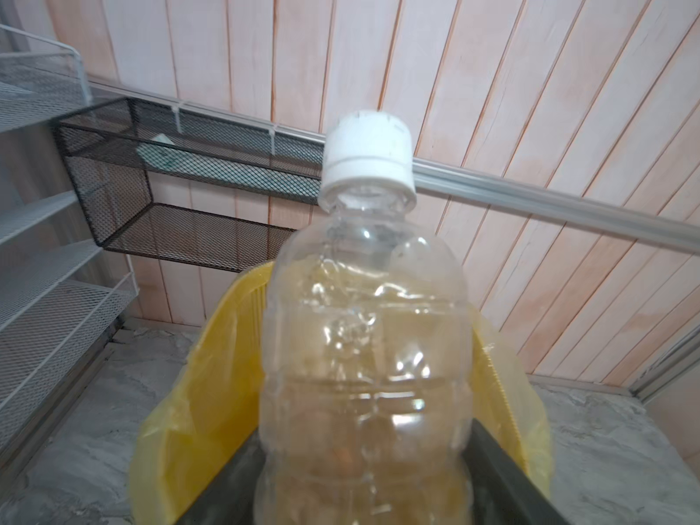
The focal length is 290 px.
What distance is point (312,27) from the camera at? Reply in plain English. The depth is 35.3 centimeters.
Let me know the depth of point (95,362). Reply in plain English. Depth: 52.7 centimeters.
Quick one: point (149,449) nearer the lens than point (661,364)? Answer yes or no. yes
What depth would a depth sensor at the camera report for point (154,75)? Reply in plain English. It's about 38.0 centimeters away.
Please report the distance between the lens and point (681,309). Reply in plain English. Estimated at 55.8 centimeters.
